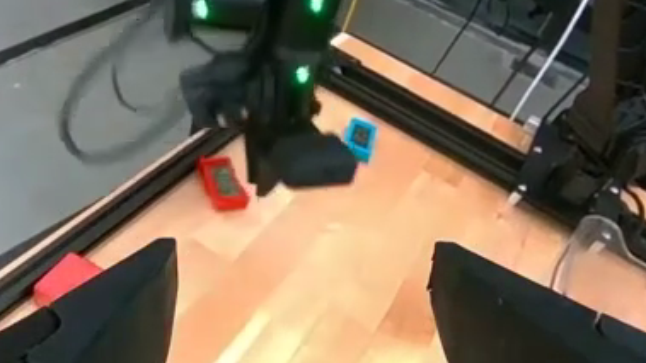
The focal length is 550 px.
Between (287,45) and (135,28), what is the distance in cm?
206.0

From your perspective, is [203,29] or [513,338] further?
[203,29]

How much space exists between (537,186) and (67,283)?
56.2cm

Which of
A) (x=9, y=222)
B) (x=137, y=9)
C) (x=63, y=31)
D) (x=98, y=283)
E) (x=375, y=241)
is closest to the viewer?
(x=98, y=283)

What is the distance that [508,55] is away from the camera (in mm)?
3196

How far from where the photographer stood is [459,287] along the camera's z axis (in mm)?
96

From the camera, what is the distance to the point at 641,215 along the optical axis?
74.6 cm

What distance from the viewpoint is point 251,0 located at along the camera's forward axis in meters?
0.378

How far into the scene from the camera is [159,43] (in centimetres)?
223.5

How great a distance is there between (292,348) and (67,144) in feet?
4.812

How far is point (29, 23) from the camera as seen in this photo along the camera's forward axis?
6.772ft

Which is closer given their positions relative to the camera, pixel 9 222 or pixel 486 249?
pixel 486 249

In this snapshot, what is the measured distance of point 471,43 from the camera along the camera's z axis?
124.34 inches

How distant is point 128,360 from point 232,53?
0.364 meters

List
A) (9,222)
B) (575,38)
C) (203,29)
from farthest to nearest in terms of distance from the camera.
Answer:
(9,222) → (575,38) → (203,29)

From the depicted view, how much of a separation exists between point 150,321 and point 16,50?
221.4 centimetres

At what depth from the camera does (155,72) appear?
2.096 m

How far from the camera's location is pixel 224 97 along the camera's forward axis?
41.8cm

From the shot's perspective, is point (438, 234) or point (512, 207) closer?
point (438, 234)

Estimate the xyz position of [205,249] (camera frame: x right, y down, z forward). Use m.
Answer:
(-0.111, 0.064, 0.509)

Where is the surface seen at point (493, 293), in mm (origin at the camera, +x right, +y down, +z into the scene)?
(25, 17, 86)

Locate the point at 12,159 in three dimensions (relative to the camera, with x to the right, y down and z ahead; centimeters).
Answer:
(-94.4, -6.6, 156.6)

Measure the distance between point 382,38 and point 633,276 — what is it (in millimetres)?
2347
